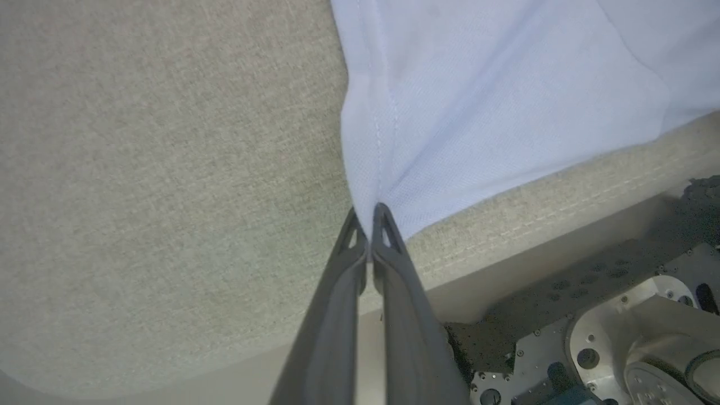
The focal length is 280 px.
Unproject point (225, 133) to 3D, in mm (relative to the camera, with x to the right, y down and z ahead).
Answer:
(-62, -28, 128)

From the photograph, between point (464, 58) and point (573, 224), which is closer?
point (464, 58)

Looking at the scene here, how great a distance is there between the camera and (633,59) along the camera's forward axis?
12.9 centimetres

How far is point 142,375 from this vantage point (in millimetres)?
157

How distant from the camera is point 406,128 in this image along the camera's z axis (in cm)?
11.9

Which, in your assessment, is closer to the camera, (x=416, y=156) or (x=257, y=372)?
(x=416, y=156)

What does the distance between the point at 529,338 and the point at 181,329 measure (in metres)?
0.388

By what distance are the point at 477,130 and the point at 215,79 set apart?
124 mm

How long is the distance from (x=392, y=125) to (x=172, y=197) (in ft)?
0.367

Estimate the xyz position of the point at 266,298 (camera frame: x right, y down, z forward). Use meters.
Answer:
(-0.049, 0.056, 0.144)

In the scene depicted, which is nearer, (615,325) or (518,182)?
(518,182)

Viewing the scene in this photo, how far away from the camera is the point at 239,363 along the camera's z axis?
0.155 meters

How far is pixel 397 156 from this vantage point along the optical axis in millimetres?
119

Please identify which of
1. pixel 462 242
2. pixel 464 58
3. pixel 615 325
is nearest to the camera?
pixel 464 58

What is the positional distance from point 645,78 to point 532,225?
0.092 meters

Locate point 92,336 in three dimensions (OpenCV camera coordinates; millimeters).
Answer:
(-155, 84, 151)

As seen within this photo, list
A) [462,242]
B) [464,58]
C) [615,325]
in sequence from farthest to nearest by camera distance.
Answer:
[615,325]
[462,242]
[464,58]

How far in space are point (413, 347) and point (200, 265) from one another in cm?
12.5

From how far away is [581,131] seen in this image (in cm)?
13.1

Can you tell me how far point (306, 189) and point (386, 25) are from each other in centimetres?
8.3

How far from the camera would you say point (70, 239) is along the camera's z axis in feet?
0.454

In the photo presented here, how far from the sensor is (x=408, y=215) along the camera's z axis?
127 millimetres

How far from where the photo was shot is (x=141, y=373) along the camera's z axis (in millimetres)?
157
